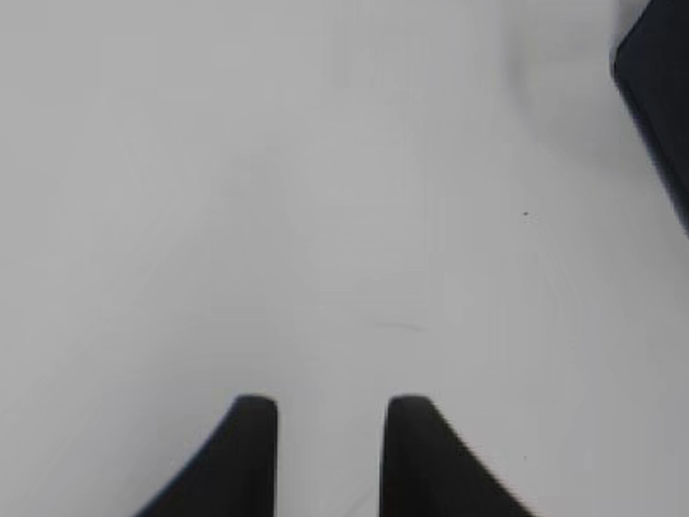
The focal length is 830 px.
**How far off is the spot at (281, 352) from whoever took this picture? Round it.**
approximately 41 centimetres

**Give the depth of the spot at (669, 346) relative to the camera. Round it.**
approximately 43 centimetres

**Is the spot at (164, 0) nearer to the camera than the spot at (43, 244), or the other way round?**
the spot at (43, 244)

**For this image, determine the depth of the spot at (113, 124). Round it.**
approximately 50 centimetres

**Judging from the image, how far is the spot at (669, 346) from the spot at (480, 499)? Round it.**
approximately 37 centimetres

**Is the spot at (254, 335) further back in the scene than the spot at (480, 499)?**
yes

